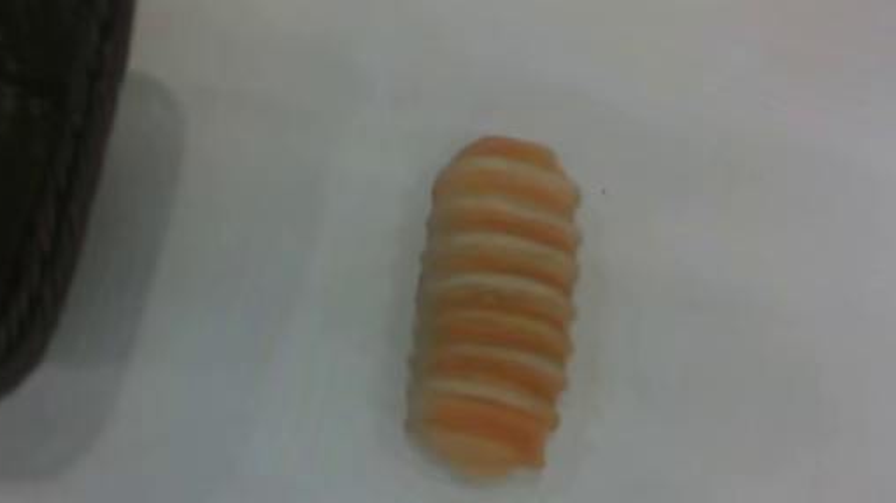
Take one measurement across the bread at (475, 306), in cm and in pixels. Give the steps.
Actual span ≈ 6.3 cm
Edges: (417, 301), (575, 315)
Span in pixels = sqrt((575 - 417)^2 + (315 - 301)^2) = 159 px
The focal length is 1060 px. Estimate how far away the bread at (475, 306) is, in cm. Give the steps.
Distance = focal length * actual span / span in pixels = 1060 * 6.3 / 159 = 42.0 cm
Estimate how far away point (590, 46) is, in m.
0.51
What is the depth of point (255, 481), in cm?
42.6
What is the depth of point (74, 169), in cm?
37.5
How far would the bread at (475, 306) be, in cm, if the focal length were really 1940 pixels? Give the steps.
Distance = focal length * actual span / span in pixels = 1940 * 6.3 / 159 = 76.9 cm
